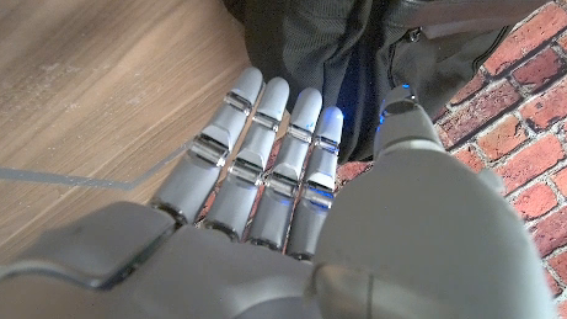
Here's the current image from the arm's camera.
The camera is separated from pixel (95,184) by 40 cm.
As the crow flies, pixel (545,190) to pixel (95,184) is 83 cm.
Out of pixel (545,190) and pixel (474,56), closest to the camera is pixel (474,56).
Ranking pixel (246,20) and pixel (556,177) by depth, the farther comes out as pixel (556,177).
